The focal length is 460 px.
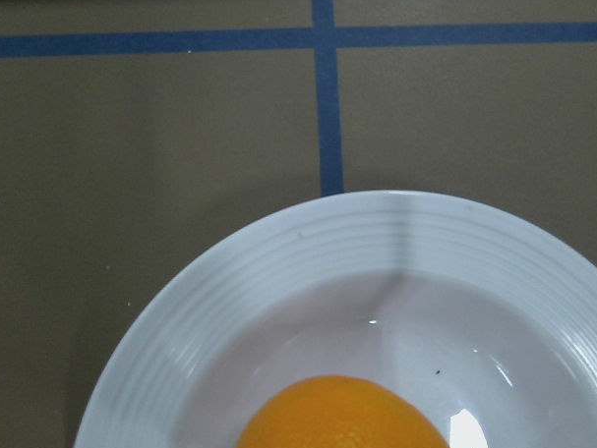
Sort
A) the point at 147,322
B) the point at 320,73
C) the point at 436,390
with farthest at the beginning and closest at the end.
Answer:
the point at 320,73 → the point at 436,390 → the point at 147,322

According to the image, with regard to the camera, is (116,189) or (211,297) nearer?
(211,297)

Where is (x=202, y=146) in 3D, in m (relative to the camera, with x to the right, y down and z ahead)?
(-0.042, -0.034, 0.202)

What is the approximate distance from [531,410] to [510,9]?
0.179 m

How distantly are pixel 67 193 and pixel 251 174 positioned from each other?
0.078 m

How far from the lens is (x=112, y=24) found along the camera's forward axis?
20.6 cm

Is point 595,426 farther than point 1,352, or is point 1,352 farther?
point 1,352

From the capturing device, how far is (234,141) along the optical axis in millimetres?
203

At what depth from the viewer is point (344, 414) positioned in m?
0.144

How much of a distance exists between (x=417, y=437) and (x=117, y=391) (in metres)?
0.102

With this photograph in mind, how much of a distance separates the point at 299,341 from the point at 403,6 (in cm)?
15.9

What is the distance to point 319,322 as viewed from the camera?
0.594 feet

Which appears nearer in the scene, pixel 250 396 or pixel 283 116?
pixel 250 396

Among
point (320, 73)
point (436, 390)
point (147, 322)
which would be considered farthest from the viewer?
point (320, 73)

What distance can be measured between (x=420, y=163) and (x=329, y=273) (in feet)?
0.235

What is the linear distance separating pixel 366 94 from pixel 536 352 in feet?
0.422

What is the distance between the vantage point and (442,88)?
0.208m

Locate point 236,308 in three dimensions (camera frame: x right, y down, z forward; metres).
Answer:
(-0.022, 0.030, 0.165)

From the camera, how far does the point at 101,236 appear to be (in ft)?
0.636

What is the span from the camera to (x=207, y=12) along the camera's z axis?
20.8 centimetres

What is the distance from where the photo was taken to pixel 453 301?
177mm

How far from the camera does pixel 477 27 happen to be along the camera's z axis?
21.2cm

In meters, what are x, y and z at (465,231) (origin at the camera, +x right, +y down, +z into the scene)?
(0.062, 0.003, 0.169)
